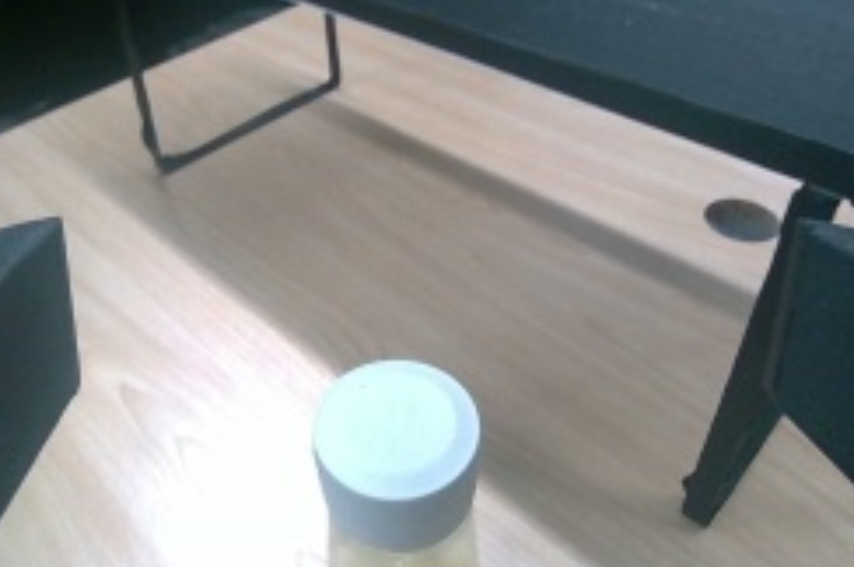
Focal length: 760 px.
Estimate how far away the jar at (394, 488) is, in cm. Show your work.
Real size ≈ 6.0 cm
Endpoints: (323, 488), (474, 488)
Apparent size = 474 - 323 = 151 px
Depth = focal length × real size / apparent size = 760 × 6.0 / 151 = 30.2 cm
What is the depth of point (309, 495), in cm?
46.6
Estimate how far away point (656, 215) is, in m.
0.66
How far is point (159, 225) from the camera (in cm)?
69.6
